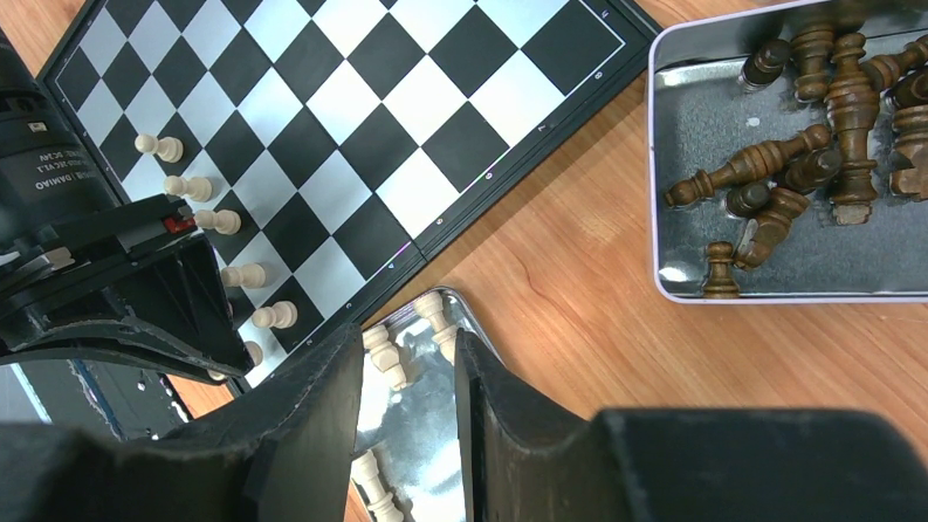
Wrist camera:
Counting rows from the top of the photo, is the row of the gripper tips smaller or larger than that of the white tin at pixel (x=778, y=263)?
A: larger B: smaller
A
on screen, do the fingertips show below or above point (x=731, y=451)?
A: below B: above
B
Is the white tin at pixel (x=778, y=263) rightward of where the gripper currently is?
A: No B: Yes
B
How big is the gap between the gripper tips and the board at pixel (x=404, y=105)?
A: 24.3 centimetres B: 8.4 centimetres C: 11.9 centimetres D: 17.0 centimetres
D
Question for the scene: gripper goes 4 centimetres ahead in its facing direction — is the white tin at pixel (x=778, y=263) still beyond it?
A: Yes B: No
A
